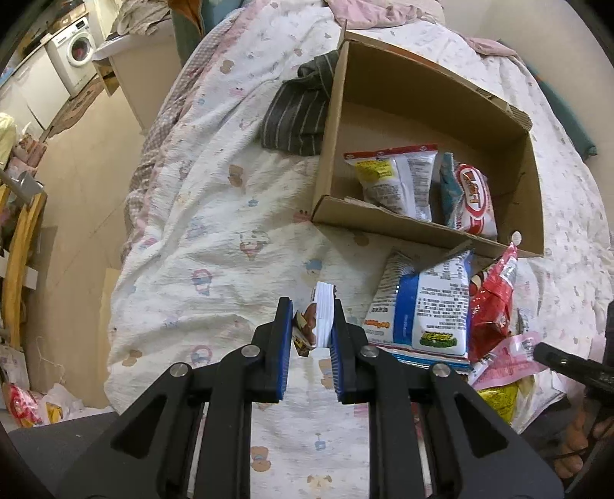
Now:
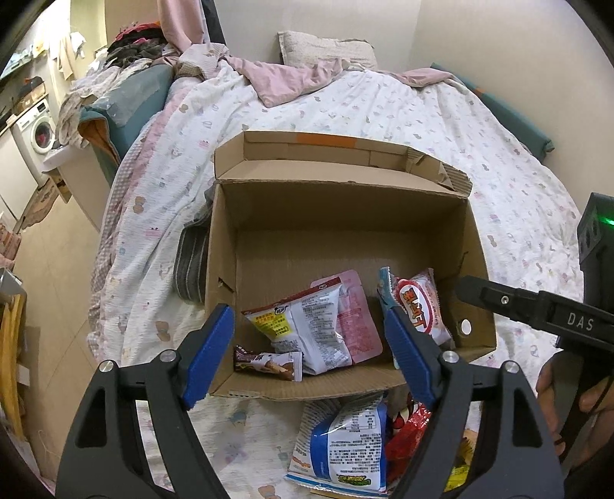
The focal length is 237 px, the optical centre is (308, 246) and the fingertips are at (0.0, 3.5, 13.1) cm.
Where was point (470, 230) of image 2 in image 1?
[529, 157]
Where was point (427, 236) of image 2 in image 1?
[491, 158]
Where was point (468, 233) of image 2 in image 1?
[526, 158]
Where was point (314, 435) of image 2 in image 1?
[403, 282]
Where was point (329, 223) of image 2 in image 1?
[419, 115]
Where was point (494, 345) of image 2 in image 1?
[540, 253]
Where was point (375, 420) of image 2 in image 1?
[463, 271]
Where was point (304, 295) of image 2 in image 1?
[406, 152]
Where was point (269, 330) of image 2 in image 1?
[372, 173]
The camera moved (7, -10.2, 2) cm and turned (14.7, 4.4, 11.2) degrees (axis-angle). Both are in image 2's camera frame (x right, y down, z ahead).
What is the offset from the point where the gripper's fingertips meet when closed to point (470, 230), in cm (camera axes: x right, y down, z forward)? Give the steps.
Same point in image 1: (529, 157)
Lens distortion: too large to triangulate
Depth by eye ≈ 23.2 cm
Right of the camera ≈ 19.2 cm
Down from the camera ≈ -1.9 cm
From the fingertips = (right, down, depth) − fingertips = (19.2, -1.9, 23.2) − (0.0, 3.5, 13.1) = (19.2, -5.4, 10.1) cm
Would the fingertips close on that exact spot? no
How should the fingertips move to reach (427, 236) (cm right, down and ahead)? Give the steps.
Same point in image 1: (491, 158)
Lens distortion: too large to triangulate
Depth by eye ≈ 31.6 cm
Right of the camera ≈ 17.4 cm
Down from the camera ≈ -1.5 cm
From the fingertips = (right, down, depth) − fingertips = (17.4, -1.5, 31.6) − (0.0, 3.5, 13.1) = (17.4, -5.0, 18.5) cm
Would the fingertips close on that exact spot? no
